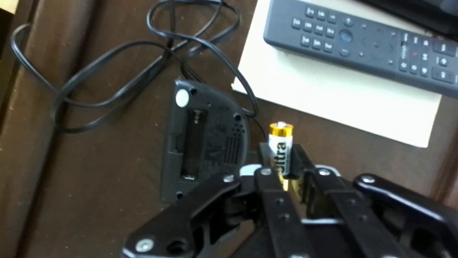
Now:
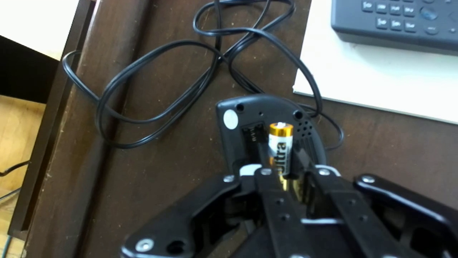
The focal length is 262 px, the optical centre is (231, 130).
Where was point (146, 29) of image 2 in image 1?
[98, 13]
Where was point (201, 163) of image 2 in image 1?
[147, 145]
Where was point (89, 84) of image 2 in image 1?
[38, 65]
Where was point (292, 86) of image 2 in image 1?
[231, 84]
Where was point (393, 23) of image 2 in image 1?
[314, 42]
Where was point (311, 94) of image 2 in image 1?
[246, 94]
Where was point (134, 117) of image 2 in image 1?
[85, 98]
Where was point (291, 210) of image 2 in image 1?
on the gripper
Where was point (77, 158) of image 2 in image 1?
[28, 134]
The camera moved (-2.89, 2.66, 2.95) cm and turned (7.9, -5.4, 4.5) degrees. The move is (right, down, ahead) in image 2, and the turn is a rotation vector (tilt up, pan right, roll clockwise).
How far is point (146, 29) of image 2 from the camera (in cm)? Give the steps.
In image 1: (98, 13)
Lens distortion: small
Without the rotation = (98, 13) rotated by (-7.9, 5.4, -4.5) degrees = (126, 67)
Disparity in y = 67 - 29 = 38 px
Pixels from centre = 67 - 130 = -63 px
Depth = (focal length * move down - pixels from centre * move ahead) / disparity = (262 * 2.66 - (-63) * 2.95) / 38 = (696.92 - (-185.85)) / 38 = 882.77 / 38 = 23.2 cm
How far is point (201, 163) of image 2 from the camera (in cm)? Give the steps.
In image 1: (147, 145)
Lens distortion: small
Without the rotation = (147, 145) rotated by (-7.9, 5.4, -4.5) degrees = (175, 187)
Disparity in x = 175 - 201 = -26 px
Pixels from centre = 175 - 231 = -56 px
Depth = (focal length * move right - pixels from centre * move ahead) / disparity = (262 * (-2.89) - (-56) * 2.95) / (-26) = (-757.18 - (-165.2)) / (-26) = -591.98 / (-26) = 22.8 cm
